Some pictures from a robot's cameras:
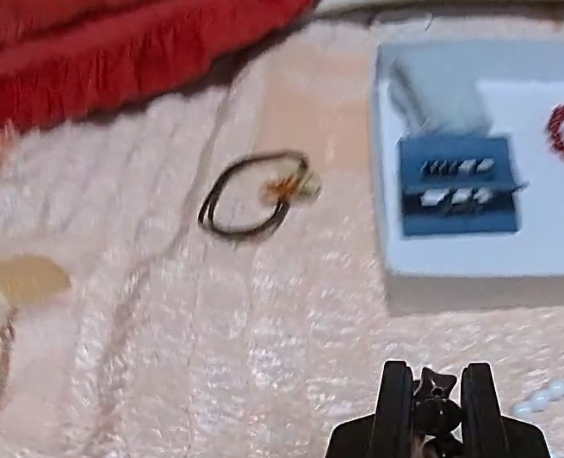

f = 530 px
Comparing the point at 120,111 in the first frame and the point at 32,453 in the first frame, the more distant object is the point at 120,111 in the first frame.
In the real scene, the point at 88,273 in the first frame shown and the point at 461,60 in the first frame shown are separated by 11 in, point to point.
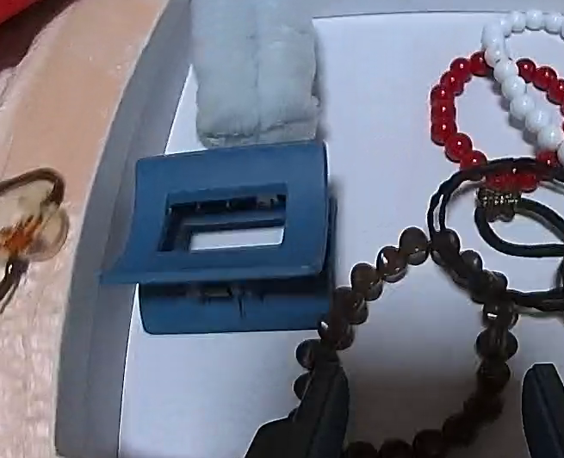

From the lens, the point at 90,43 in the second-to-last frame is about 15 in away.
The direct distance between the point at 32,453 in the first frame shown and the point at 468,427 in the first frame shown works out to 9 in.
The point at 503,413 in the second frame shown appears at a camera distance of 5 in.
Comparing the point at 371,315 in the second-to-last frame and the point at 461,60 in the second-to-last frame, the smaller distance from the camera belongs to the point at 371,315 in the second-to-last frame.
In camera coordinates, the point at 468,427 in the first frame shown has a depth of 3 in.
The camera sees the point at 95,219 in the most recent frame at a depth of 6 in.
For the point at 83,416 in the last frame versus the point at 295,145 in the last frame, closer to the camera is the point at 83,416 in the last frame.
